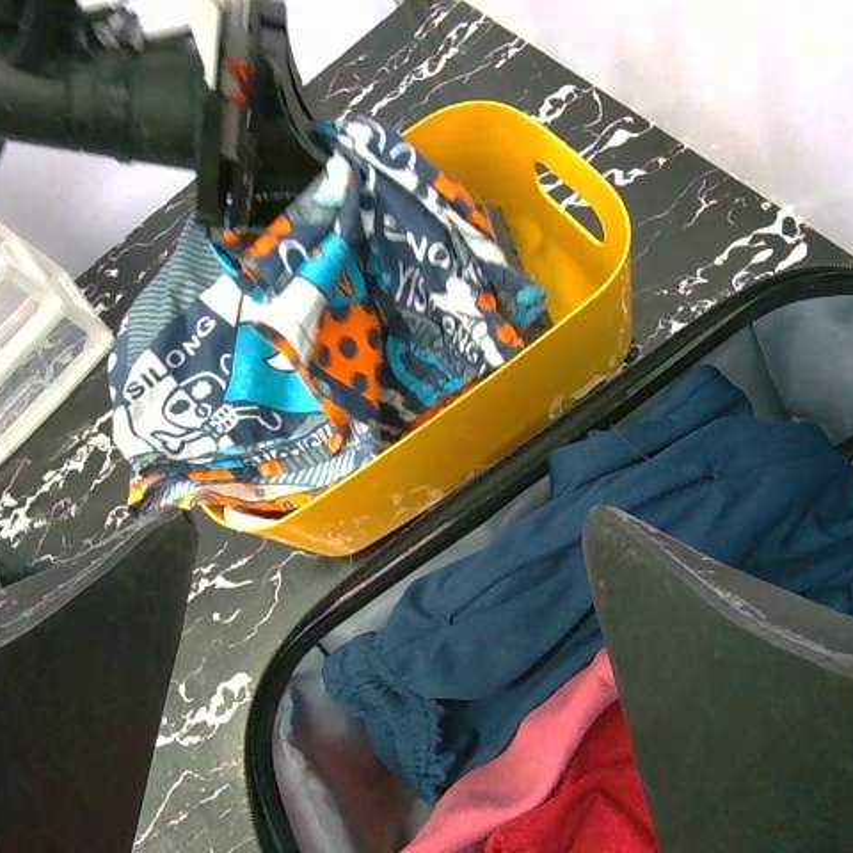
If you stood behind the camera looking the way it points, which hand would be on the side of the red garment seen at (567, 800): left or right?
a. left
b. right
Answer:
b. right
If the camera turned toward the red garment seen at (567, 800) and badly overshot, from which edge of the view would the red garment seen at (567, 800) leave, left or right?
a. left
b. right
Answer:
a. left
